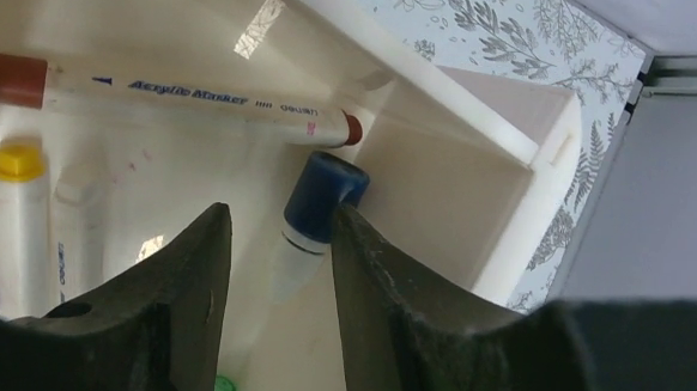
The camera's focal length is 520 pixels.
**Question:** Is the blue-capped marker seen at (x=332, y=183) left or right of the robot hand?
**Answer:** right

**Question:** Along the approach axis only, how far from the fingertips to the blue-capped marker seen at (x=332, y=183)?
**Answer:** 0.9 cm

